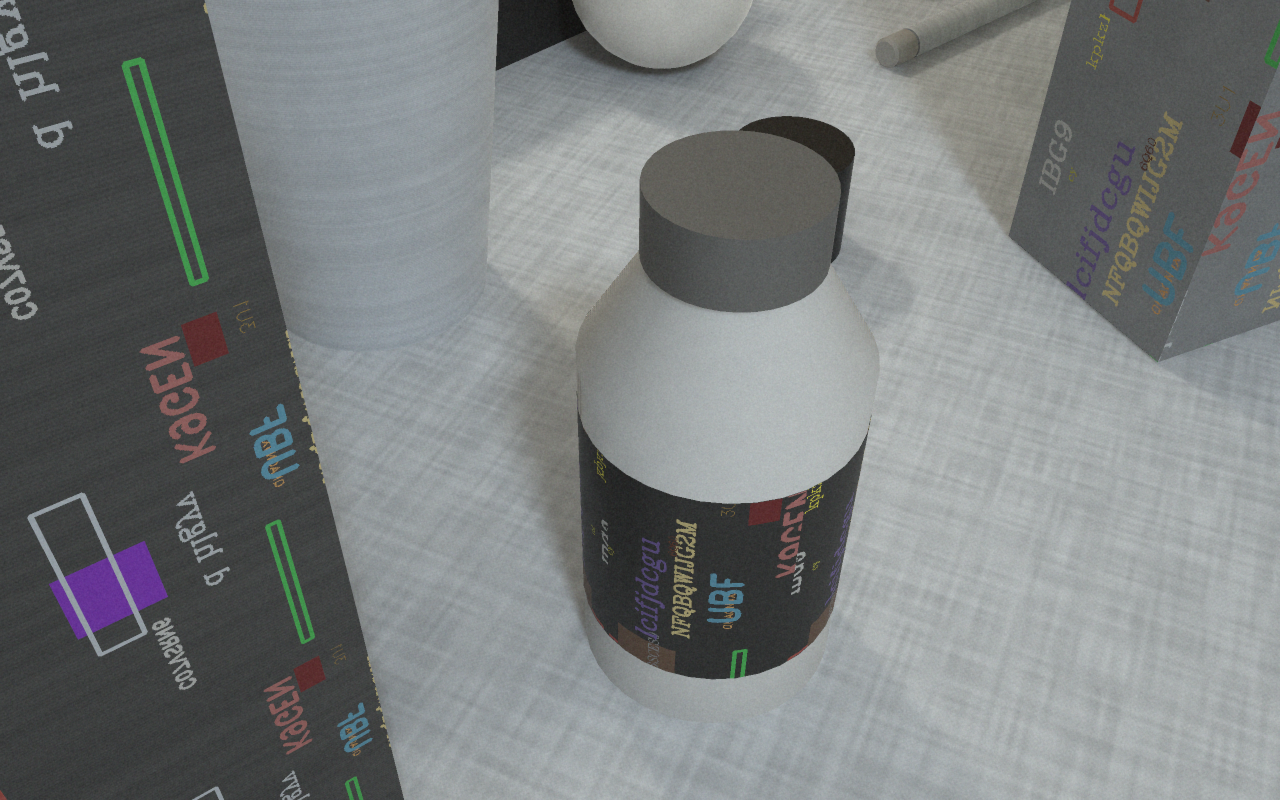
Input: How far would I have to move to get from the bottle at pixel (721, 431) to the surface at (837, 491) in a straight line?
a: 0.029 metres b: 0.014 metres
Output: a
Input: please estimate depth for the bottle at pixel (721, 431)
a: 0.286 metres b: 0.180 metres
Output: b
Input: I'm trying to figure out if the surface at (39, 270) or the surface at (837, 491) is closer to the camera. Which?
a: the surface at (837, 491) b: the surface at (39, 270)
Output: b
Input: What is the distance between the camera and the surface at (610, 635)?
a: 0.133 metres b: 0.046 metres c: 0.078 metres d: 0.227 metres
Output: d
